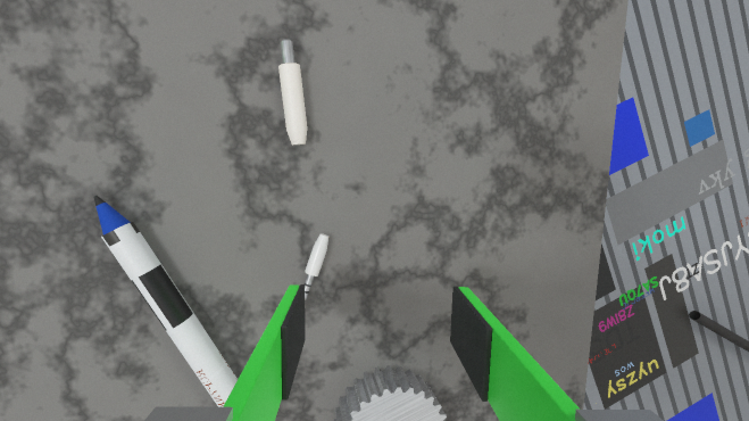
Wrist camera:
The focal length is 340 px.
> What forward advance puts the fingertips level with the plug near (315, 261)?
about 3.0cm
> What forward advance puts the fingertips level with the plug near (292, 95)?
about 2.7cm
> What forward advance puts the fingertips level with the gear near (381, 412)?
about 2.3cm
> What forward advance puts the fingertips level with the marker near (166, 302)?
about 1.4cm
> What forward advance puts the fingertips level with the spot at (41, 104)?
about 1.9cm
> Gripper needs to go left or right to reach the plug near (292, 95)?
left
